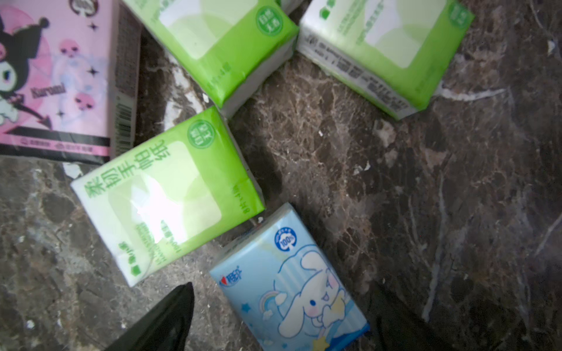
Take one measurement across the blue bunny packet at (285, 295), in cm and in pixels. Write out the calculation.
Physical size ≈ 5.1 cm
Opposite edges: (244, 323), (331, 264)
Size in the image = √((331 - 244)² + (323 - 264)²) = 105 px
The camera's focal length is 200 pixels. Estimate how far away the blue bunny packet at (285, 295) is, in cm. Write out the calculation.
Distance from the camera = focal length × physical size / size in the image = 200 × 5.1 / 105 = 9.7 cm
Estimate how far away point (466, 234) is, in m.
0.130
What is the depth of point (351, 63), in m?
0.097
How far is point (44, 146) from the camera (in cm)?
8.8
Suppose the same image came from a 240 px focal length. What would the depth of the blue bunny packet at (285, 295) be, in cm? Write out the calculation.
Distance from the camera = focal length × physical size / size in the image = 240 × 5.1 / 105 = 11.7 cm
